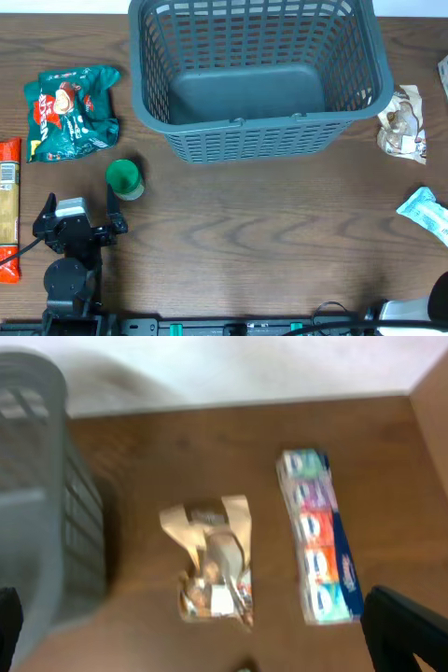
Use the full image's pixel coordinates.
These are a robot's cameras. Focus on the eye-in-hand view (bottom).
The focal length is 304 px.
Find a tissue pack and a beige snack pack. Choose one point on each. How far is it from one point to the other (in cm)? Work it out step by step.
Tissue pack: at (321, 546), depth: about 43.9 cm
Beige snack pack: at (214, 560), depth: about 45.2 cm
Difference across the image: about 15.7 cm
Depth difference = 45.2 - 43.9 = 1.3 cm
Total distance = sqrt(difference across the image^2 + depth difference^2) = sqrt(15.7^2 + 1.3^2) = 15.8 cm
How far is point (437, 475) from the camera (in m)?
0.539
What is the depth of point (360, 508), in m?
0.522
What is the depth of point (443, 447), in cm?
52.7
